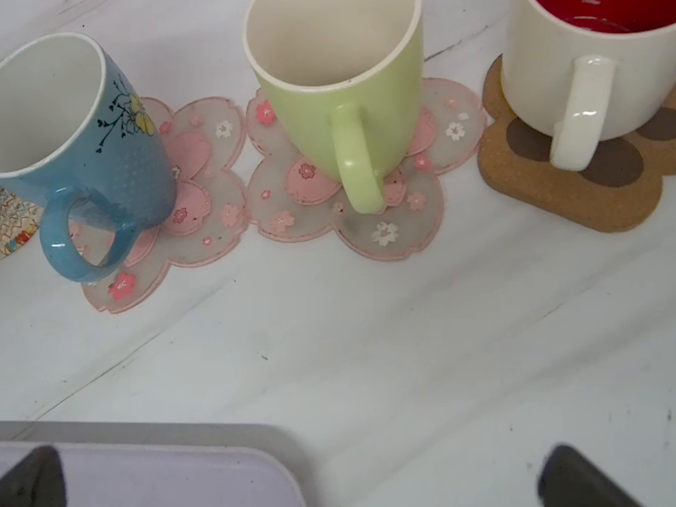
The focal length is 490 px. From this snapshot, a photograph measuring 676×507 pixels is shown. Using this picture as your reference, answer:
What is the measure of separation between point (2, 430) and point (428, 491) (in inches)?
9.63

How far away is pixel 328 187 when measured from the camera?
29.7 cm

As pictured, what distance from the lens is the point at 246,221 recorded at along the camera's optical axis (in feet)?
0.981

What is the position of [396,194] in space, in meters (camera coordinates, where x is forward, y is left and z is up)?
(0.287, -0.033, 0.034)

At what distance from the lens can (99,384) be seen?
0.284 metres

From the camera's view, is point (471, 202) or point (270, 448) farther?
point (471, 202)

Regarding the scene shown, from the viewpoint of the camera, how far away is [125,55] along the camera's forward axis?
1.226 feet

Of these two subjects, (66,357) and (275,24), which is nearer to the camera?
(275,24)

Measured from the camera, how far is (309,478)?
24.8cm

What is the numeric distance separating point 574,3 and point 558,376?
0.611 ft

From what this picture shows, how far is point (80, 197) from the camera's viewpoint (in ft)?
0.766

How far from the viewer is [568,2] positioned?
0.266 metres

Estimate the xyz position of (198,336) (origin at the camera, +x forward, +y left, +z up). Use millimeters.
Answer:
(283, 83, -44)

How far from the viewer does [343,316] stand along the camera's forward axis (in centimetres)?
27.1

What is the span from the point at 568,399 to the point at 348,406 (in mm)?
102

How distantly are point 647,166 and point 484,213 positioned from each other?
0.270 feet

